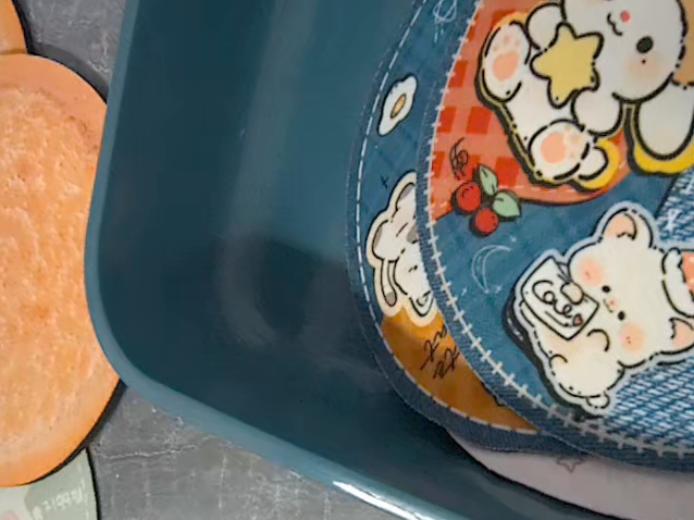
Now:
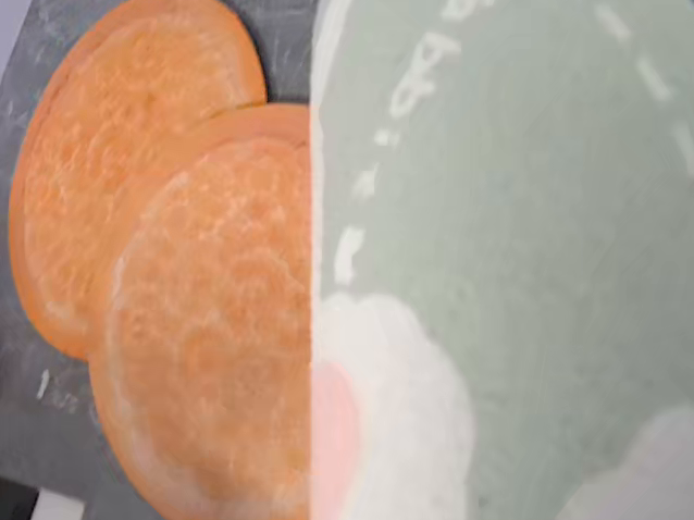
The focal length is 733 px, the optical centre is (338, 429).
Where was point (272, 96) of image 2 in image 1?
[31, 42]
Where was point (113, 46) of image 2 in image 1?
out of view
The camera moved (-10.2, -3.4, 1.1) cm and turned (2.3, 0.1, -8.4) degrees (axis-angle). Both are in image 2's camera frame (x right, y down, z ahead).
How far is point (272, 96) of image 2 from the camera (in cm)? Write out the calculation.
In image 1: (31, 42)
Lens distortion: small, but non-square pixels can throw off triangulation
Depth ≈ 39.1 cm
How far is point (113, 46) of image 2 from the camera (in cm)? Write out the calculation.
In image 1: out of view, so can't triangulate
Depth ≈ 44.8 cm
